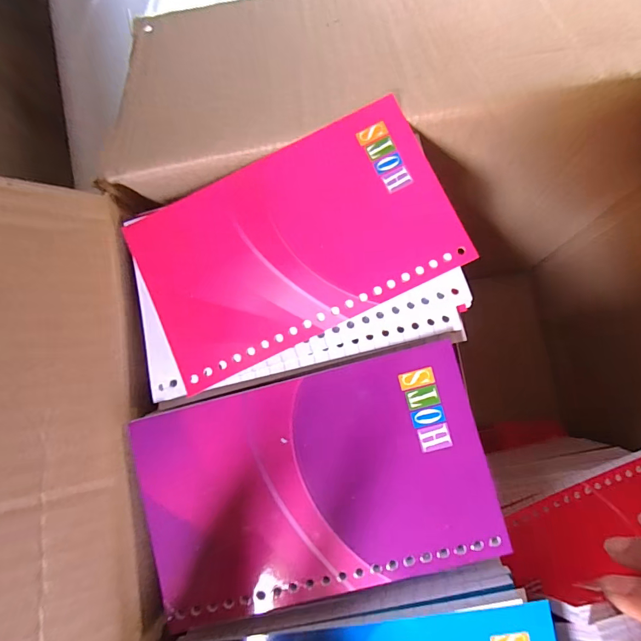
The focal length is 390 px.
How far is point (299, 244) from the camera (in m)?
0.161
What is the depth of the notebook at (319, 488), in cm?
14.9
